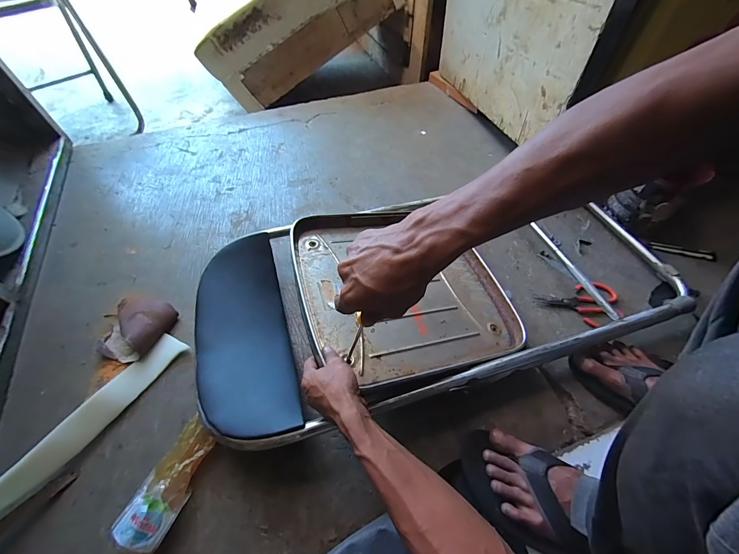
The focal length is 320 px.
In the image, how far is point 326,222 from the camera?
676 mm

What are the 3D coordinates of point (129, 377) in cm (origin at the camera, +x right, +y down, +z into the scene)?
(-43.0, 18.1, 57.9)

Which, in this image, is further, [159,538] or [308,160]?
[308,160]

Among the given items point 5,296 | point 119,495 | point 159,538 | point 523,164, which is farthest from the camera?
point 5,296

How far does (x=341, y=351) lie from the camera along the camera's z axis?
1.675ft

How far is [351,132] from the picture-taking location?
1011 millimetres

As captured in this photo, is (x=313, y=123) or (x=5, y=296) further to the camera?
(x=313, y=123)

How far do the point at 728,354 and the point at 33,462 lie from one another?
80.9 centimetres

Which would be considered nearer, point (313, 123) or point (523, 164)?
point (523, 164)

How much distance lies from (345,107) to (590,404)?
3.502 ft

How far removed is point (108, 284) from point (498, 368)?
0.806 meters

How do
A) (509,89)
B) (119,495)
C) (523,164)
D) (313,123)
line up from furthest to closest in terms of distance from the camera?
1. (313,123)
2. (509,89)
3. (119,495)
4. (523,164)

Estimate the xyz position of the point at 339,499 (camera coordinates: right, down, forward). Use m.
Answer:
(-0.046, 0.334, 0.485)

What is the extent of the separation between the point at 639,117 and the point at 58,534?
32.64 inches

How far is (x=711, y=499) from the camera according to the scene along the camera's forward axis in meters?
0.171

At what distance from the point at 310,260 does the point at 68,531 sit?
540mm

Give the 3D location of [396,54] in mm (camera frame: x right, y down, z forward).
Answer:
(111, -923, 1339)

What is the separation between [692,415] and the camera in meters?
0.179

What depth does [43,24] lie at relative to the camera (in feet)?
4.987

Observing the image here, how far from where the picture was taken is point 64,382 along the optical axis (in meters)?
0.585

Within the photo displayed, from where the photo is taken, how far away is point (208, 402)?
496 millimetres

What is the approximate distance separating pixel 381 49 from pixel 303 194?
100.0 cm

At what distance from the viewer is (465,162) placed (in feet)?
3.052
